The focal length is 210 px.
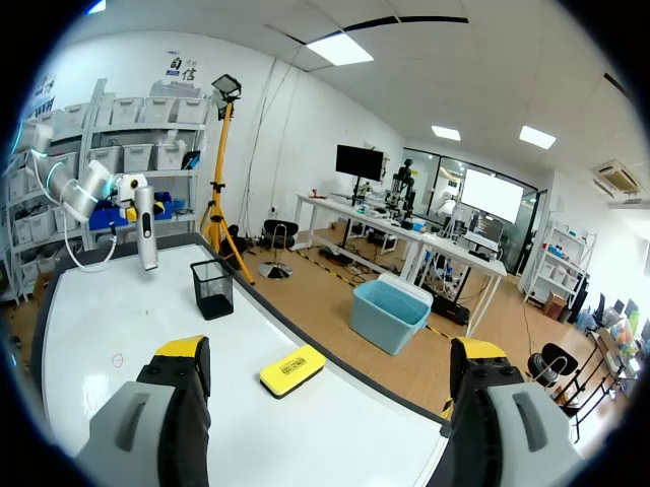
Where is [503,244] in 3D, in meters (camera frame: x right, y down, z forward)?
(4.517, -0.116, 4.258)

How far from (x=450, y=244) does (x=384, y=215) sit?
0.693 m

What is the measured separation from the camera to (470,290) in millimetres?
2770

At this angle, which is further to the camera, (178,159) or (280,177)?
(280,177)

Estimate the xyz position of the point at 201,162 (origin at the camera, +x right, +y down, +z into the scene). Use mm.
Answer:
(-1173, -781, 1586)

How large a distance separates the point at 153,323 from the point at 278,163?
2.866m

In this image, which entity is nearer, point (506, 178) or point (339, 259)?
point (339, 259)

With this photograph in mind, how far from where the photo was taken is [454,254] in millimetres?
1440

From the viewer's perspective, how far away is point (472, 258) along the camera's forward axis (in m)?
1.440

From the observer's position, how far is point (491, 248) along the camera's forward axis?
4.884 ft

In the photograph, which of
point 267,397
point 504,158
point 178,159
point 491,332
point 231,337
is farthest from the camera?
point 504,158

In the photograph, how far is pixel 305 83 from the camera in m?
2.519

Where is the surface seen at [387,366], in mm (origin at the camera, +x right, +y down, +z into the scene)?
(388, 804, 1260)

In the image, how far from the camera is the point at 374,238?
408.7cm

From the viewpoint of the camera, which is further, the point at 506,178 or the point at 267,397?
the point at 506,178

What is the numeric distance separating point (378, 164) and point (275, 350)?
2.292m

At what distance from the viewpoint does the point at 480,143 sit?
347.6 cm

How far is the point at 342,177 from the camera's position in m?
3.977

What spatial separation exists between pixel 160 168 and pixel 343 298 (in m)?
2.063

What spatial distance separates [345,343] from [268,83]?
3.083 meters

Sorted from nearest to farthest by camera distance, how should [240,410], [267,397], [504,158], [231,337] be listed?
[240,410]
[267,397]
[231,337]
[504,158]

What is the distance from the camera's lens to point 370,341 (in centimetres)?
147.8

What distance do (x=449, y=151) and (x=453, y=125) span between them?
5.325 feet
